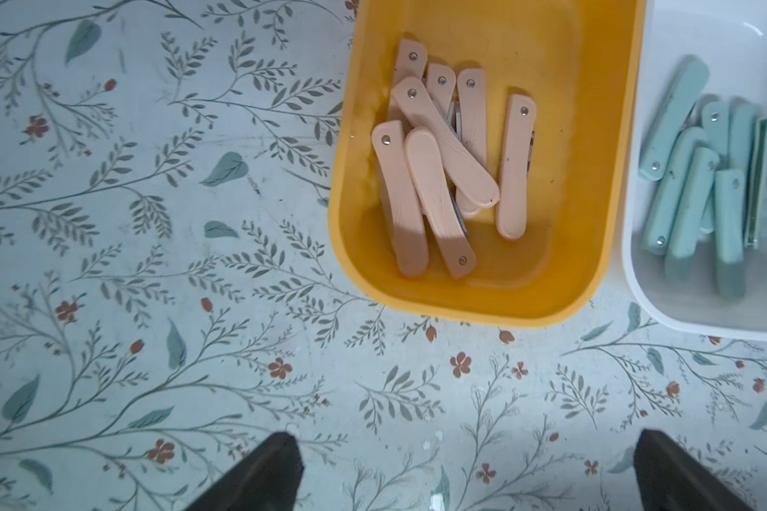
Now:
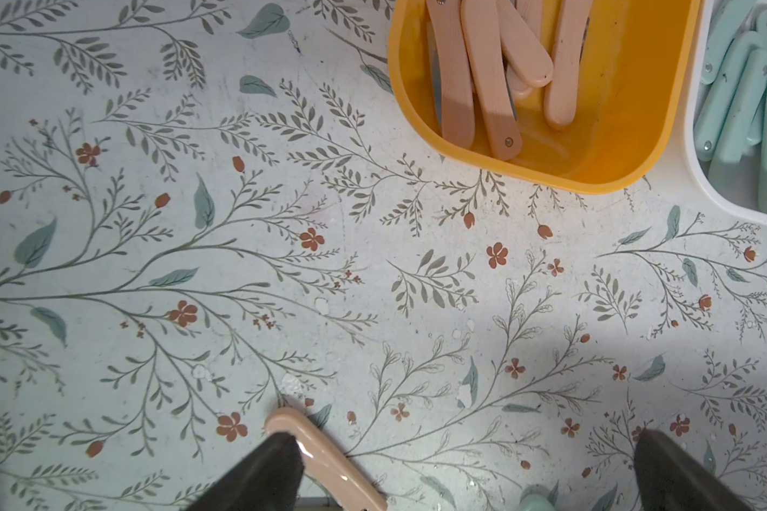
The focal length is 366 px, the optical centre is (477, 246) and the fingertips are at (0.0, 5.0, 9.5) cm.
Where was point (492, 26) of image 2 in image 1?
[435, 162]
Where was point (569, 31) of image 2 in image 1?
[514, 149]
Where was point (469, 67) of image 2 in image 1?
[417, 199]
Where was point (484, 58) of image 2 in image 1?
[430, 191]
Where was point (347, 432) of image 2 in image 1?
out of view
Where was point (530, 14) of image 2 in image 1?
[475, 139]
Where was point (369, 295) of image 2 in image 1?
[338, 416]
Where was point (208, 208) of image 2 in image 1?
[180, 349]
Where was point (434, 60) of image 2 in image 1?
[384, 196]
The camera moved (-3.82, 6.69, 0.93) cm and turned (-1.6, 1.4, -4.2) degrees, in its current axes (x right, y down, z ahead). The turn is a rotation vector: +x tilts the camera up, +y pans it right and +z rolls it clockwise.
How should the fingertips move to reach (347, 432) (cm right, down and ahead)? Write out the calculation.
Same point in image 1: out of view, so can't triangulate
Depth by eye ≈ 25.1 cm
Right of the camera ≈ -8.9 cm
Down from the camera ≈ 11.9 cm
Offset = (right, down, depth) − fingertips = (-8.9, 11.9, 25.1) − (0.0, 5.0, 9.5) = (-8.9, 6.9, 15.6) cm
Would the fingertips close on that exact spot? no
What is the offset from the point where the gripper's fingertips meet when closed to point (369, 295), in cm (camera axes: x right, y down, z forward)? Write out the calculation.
Same point in image 1: (338, 416)
Lens distortion: small, but non-square pixels can throw off triangulation
Depth by eye ≈ 25.0 cm
Right of the camera ≈ -7.3 cm
Down from the camera ≈ 3.1 cm
Offset = (right, down, depth) − fingertips = (-7.3, 3.1, 25.0) − (0.0, 5.0, 9.5) = (-7.3, -1.9, 15.5) cm
Would the fingertips close on that exact spot? no
